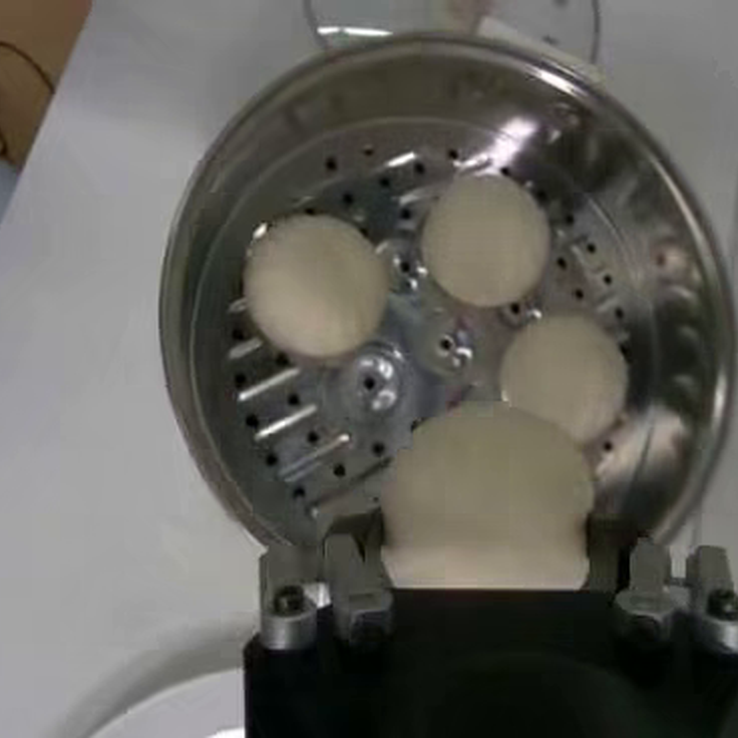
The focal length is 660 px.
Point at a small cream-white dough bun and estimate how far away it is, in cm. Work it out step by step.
Pixel: (313, 269)
Edges: (245, 287), (388, 287)
Span in the image = 388 − 245 = 143 px
Real span ≈ 7.2 cm
Depth = focal length × real span ÷ span in the image = 660 × 7.2 ÷ 143 = 33.2 cm
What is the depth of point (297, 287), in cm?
32.4
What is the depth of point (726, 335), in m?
0.35
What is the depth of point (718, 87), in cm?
66.2
